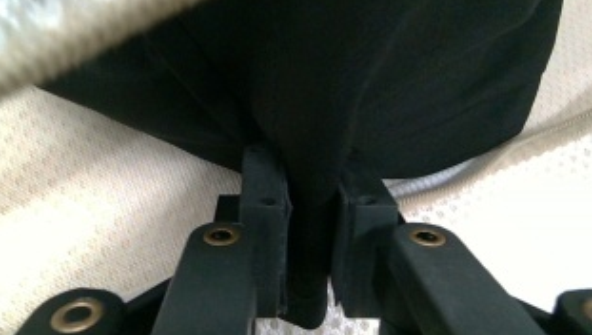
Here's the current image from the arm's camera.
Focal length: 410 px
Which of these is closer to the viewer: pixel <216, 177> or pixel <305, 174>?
pixel <305, 174>
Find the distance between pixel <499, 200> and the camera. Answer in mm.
151 mm
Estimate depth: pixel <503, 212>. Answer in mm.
151 mm
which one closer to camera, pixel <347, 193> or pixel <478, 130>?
pixel <347, 193>
